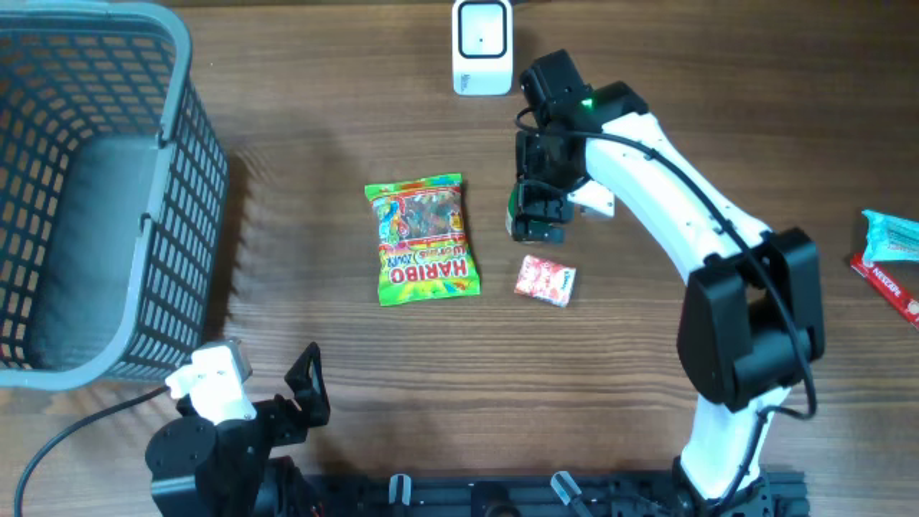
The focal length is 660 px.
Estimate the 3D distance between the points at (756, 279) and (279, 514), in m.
0.514
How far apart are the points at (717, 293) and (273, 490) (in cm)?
49.1
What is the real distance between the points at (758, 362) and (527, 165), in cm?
37.4
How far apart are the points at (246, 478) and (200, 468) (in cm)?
8.5
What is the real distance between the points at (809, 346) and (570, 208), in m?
0.338
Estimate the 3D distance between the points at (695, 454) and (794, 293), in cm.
24.6
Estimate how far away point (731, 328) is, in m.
0.468
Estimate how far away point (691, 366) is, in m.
0.527
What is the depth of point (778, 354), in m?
0.489
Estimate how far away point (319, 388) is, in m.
0.686
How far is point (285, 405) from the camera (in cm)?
62.6
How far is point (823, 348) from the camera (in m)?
0.497
